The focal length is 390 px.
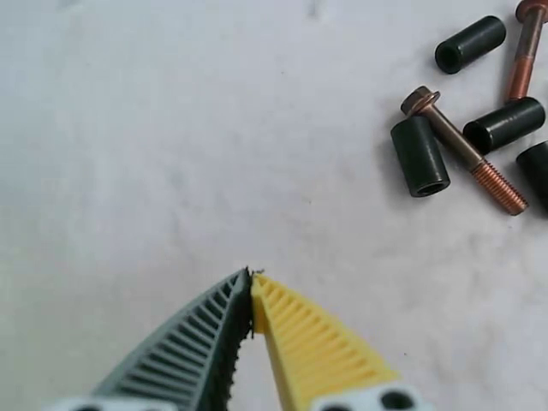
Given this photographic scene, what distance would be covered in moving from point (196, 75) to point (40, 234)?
10.8 cm

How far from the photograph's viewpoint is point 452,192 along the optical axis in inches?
7.22

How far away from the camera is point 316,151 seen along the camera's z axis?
0.19 m

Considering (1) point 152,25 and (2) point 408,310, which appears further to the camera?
(1) point 152,25

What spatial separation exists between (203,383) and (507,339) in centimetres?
13.7

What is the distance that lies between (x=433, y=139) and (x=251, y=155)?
0.09 meters

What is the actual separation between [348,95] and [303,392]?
16.1cm

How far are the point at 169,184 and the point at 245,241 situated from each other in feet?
0.15

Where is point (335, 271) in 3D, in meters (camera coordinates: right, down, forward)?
(0.026, 0.028, 0.168)

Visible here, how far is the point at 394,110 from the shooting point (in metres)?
0.20

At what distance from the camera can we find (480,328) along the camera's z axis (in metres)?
0.16

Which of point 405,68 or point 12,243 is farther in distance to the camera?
point 405,68

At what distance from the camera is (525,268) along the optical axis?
17.0 centimetres

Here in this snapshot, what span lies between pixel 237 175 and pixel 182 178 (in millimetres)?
26

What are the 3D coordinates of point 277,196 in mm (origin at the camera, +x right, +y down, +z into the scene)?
(1, -5, 180)

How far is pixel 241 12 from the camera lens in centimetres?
22.4

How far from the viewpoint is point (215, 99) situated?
0.657 ft

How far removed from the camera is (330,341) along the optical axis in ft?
0.31

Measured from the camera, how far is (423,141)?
0.580 ft

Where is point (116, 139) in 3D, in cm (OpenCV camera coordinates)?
(-7.7, -3.3, 19.0)
